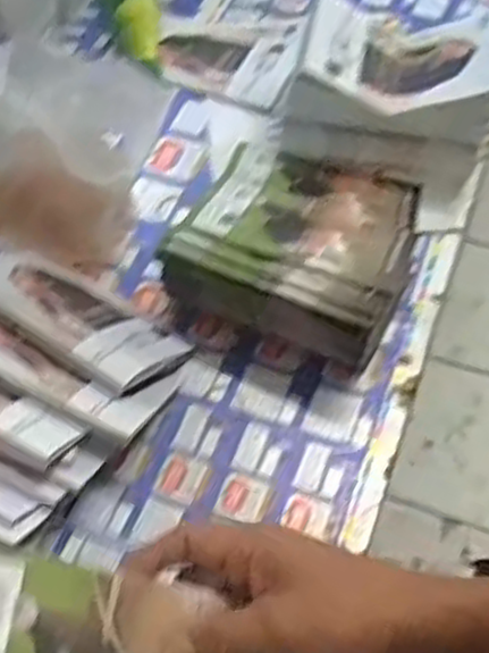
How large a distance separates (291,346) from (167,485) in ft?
0.515

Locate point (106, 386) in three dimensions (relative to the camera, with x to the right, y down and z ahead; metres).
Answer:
(-0.104, 0.046, 0.632)

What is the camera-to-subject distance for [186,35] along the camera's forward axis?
0.923 m

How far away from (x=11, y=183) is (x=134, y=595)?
452 millimetres

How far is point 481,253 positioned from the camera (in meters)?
1.633

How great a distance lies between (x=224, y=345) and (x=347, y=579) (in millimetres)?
343

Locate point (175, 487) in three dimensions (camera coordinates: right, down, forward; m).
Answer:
(-0.053, 0.123, 0.637)

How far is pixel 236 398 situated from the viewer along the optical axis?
68.4 centimetres

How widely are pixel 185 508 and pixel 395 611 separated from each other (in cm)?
26.7

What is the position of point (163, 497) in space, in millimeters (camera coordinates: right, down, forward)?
(-61, 129, 630)

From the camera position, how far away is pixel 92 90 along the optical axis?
0.636 meters

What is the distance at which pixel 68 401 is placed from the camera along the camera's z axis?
61.6 cm

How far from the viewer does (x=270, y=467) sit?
2.135 ft

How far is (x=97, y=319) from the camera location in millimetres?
676

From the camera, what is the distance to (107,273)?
75.4cm

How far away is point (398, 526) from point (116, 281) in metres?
0.811

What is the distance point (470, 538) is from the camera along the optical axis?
136.8cm
